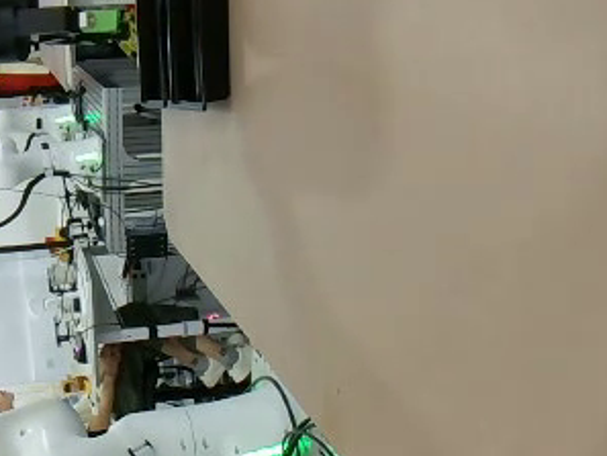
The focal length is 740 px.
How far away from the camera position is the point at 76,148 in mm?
2646

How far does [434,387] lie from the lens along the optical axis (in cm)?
44.4

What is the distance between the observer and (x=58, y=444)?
925mm

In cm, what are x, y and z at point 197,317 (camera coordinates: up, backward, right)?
(-37.3, -304.9, -44.0)

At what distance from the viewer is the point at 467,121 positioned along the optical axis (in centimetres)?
39.9

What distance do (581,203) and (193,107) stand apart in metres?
0.591

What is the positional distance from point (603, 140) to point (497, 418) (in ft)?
0.532

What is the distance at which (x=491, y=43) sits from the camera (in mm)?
372

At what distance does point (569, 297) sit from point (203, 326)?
104.55 inches

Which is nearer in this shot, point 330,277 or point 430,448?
point 430,448

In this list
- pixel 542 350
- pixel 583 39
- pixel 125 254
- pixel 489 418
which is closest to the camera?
pixel 583 39

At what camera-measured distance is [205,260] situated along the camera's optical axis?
0.893 m

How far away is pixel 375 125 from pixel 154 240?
95.72 inches

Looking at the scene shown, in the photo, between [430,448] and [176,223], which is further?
[176,223]

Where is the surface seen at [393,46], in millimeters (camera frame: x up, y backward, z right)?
(115, -460, 59)

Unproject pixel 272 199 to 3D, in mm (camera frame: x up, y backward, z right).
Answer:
(26, -674, -27)

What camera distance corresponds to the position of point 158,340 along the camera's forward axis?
9.186ft

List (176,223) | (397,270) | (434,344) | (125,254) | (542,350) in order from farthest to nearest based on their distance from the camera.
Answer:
(125,254), (176,223), (397,270), (434,344), (542,350)

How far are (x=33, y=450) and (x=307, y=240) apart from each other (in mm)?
559

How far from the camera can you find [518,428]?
0.369 m

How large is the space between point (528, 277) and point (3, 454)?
821mm

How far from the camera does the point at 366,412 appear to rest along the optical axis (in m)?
0.526

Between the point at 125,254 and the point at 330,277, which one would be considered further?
the point at 125,254
